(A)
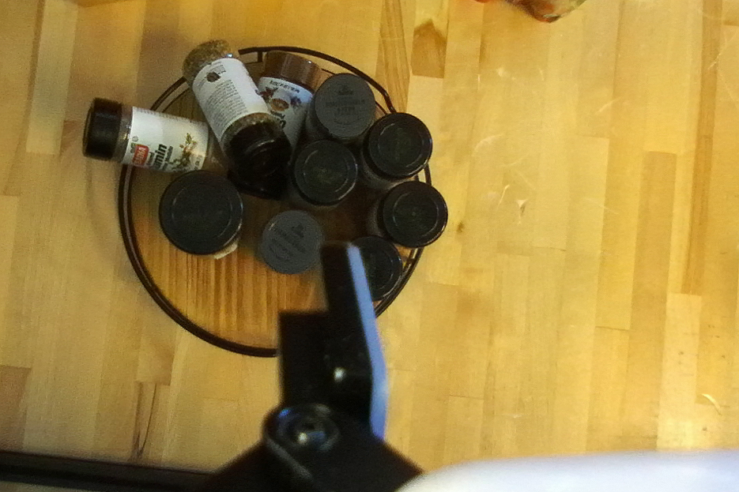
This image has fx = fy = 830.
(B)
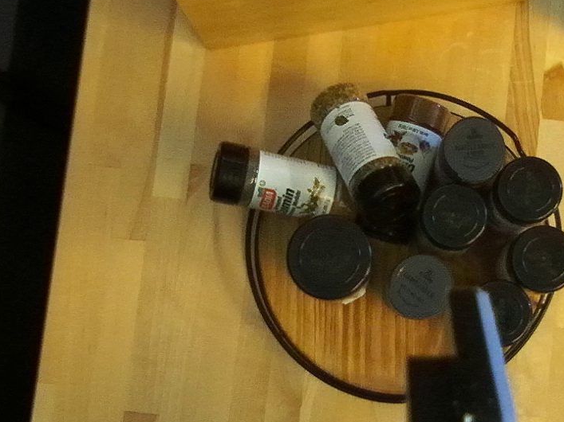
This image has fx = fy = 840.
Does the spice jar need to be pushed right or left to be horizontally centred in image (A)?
Right
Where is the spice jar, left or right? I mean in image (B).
Right
